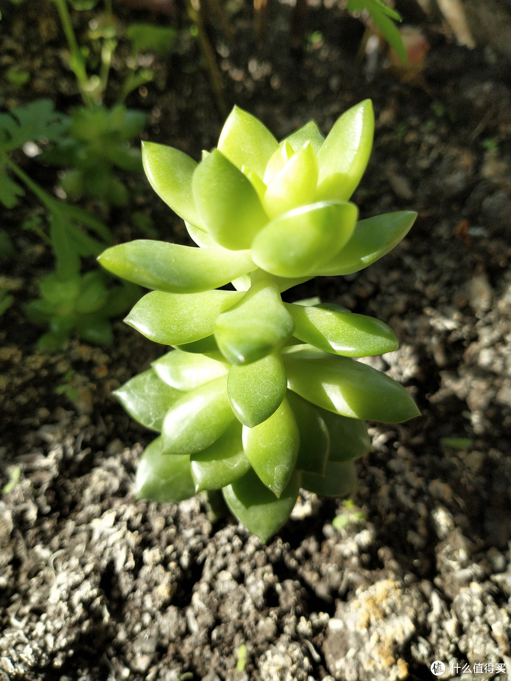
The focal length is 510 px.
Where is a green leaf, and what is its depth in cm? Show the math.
Location: (175, 265)
Endpoints: (99, 261), (252, 269)
Size in the image = sqrt((252 - 99)^2 + (269 - 261)^2) = 153 px
Physical size ≈ 3.1 cm
Distance from the camera = focal length * physical size / size in the image = 510 * 3.1 / 153 = 10.3 cm
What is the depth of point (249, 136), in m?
0.114
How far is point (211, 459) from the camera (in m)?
0.126
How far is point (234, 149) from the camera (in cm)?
11.4
